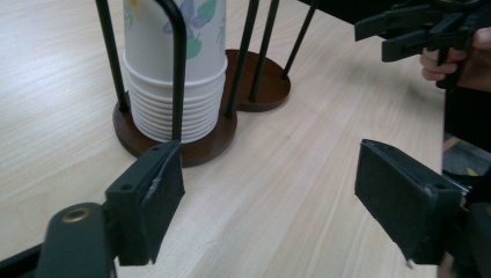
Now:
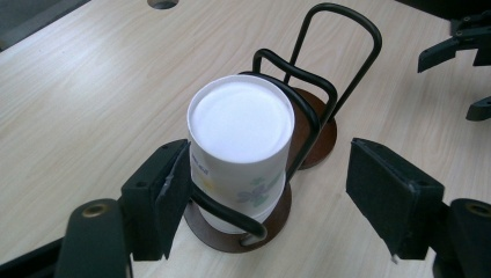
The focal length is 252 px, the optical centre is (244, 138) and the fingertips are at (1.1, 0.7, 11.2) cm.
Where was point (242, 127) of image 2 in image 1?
out of view
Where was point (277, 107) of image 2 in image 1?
out of view
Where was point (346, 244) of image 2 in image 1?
[292, 177]
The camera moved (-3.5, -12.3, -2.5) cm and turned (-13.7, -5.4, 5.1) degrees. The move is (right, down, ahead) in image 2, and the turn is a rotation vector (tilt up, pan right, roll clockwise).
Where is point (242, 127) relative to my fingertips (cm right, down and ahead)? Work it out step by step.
In image 1: out of view, so can't triangulate
Depth by eye ≈ 13.6 cm
Right of the camera = (x − centre x) × depth ÷ focal length = (242 − 244) × 13.6 ÷ 252 = -0.1 cm
Down from the camera = (y − centre y) × depth ÷ focal length = (127 − 138) × 13.6 ÷ 252 = -0.6 cm
From the fingertips = (right, down, depth) − fingertips = (-0.1, -0.6, 13.6) − (1.1, 0.7, 11.2) = (-1.2, -1.3, 2.4) cm
Between the fingers? no
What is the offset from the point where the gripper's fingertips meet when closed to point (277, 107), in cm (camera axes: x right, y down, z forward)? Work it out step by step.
In image 1: out of view, so can't triangulate
Depth by eye ≈ 14.2 cm
Right of the camera = (x − centre x) × depth ÷ focal length = (277 − 244) × 14.2 ÷ 252 = 1.9 cm
Down from the camera = (y − centre y) × depth ÷ focal length = (107 − 138) × 14.2 ÷ 252 = -1.7 cm
From the fingertips = (right, down, depth) − fingertips = (1.9, -1.7, 14.2) − (1.1, 0.7, 11.2) = (0.8, -2.4, 3.0) cm
Between the fingers? no
